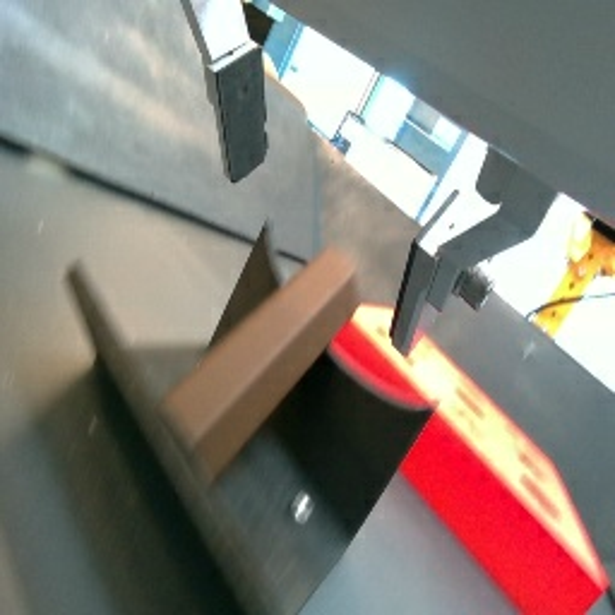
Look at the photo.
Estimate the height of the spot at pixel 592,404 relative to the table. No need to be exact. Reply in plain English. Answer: Its height is 5 inches.
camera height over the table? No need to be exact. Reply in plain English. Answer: The camera is at 4 inches.
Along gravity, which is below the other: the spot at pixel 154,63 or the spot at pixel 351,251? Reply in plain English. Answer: It's the spot at pixel 351,251.
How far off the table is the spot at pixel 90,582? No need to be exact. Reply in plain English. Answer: Its height is 0 inches.
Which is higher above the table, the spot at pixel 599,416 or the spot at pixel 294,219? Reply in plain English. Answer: The spot at pixel 599,416 is higher.
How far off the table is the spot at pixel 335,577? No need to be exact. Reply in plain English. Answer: Its height is 0 inches.
